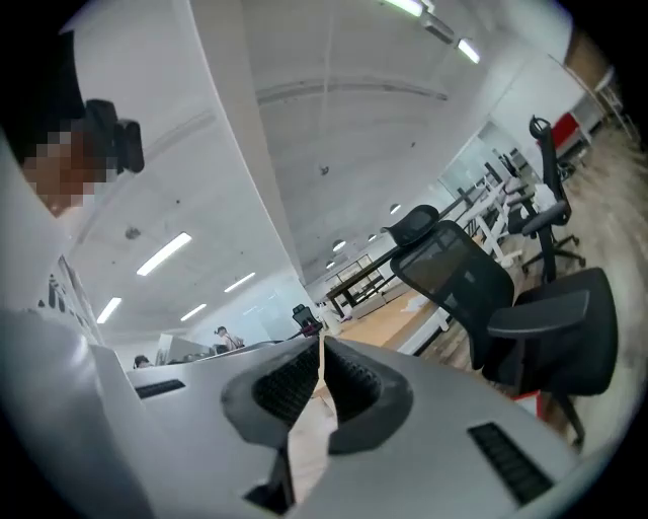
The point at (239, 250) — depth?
4.35 metres
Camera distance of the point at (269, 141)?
2.03 metres
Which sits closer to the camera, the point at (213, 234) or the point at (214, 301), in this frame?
The point at (213, 234)
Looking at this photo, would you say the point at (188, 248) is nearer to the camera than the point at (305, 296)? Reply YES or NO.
YES
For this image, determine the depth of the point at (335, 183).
3.91 metres
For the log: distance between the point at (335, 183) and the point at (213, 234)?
3.40 metres
